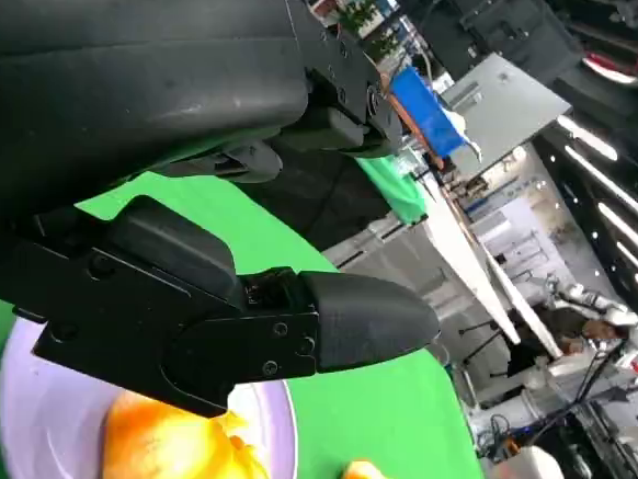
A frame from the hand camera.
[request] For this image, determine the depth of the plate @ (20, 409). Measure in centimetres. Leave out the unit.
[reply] 19.1
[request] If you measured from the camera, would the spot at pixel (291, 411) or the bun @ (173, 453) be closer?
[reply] bun @ (173, 453)
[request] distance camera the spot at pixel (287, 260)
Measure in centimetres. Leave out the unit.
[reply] 51.8
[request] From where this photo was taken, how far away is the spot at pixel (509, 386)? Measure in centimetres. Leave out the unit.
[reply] 258.9
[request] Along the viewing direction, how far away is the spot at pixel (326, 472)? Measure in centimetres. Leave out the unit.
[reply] 34.9
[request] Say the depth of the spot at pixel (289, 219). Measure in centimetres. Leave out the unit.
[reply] 107.2
